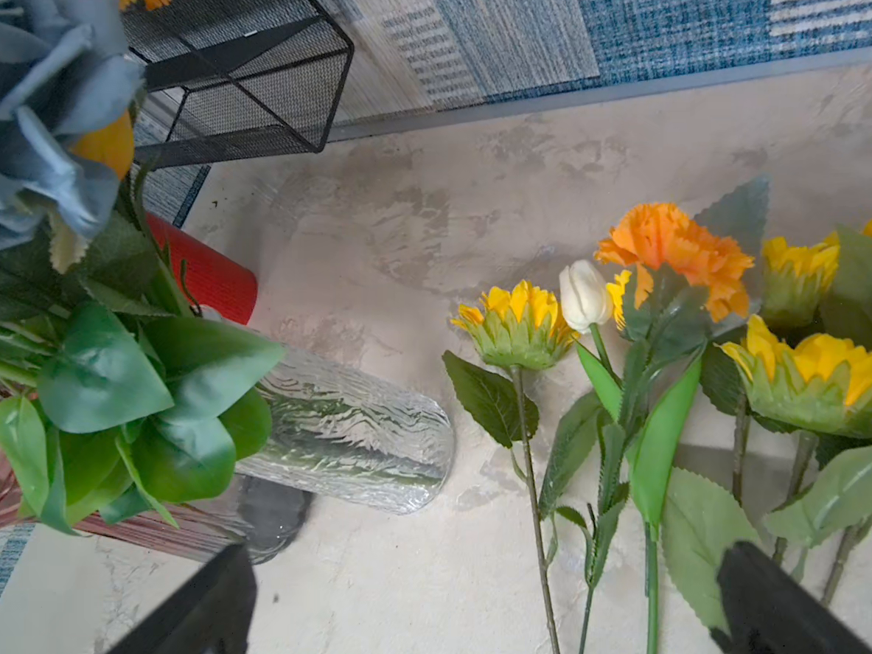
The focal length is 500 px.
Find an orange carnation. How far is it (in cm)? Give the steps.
Location: (654, 239)
Edge pixels: (613, 228), (748, 308)
Span in the image = √((748 − 613)² + (308 − 228)²) = 157 px
Actual span ≈ 7.5 cm
Depth = focal length × actual span ÷ span in the image = 500 × 7.5 ÷ 157 = 23.9 cm
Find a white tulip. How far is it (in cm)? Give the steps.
Location: (586, 301)
Edge pixels: (573, 263), (593, 324)
Span in the image = √((593 − 573)² + (324 − 263)²) = 64 px
Actual span ≈ 4.0 cm
Depth = focal length × actual span ÷ span in the image = 500 × 4.0 ÷ 64 = 31.2 cm
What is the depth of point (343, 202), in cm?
57.2
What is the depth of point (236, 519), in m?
0.374
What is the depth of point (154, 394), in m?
0.169
